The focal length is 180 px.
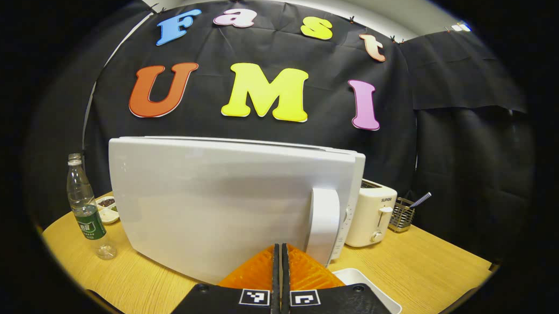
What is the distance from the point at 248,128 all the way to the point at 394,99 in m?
0.777

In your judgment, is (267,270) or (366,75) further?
(366,75)

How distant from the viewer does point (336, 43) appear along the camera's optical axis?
2.331 ft

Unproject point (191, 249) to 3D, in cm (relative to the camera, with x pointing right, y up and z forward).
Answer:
(-10.7, -12.2, 15.7)

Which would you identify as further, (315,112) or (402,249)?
(315,112)

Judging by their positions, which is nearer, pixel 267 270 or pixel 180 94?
pixel 267 270

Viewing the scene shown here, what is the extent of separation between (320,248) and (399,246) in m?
0.353

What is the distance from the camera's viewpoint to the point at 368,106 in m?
0.710

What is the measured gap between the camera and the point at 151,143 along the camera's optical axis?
14.6 centimetres

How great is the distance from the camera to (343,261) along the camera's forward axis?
260 millimetres

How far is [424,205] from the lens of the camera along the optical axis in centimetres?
65.9

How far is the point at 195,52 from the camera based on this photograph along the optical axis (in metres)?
0.567

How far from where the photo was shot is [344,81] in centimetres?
70.5

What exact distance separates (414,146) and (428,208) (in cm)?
42.4

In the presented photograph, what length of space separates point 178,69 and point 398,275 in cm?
102.7

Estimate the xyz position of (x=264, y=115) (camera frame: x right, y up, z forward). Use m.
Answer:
(-0.058, 0.185, 0.653)

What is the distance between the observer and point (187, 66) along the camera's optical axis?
0.565 metres
